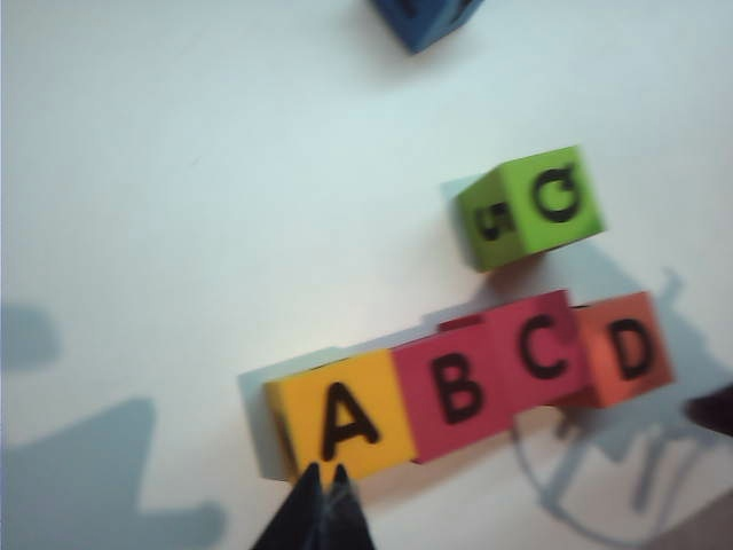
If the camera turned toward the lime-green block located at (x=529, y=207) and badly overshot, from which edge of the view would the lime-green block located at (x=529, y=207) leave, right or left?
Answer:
left
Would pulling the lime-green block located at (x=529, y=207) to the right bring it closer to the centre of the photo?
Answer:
no
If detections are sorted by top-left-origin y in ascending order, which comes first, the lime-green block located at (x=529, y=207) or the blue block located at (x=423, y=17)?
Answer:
the blue block
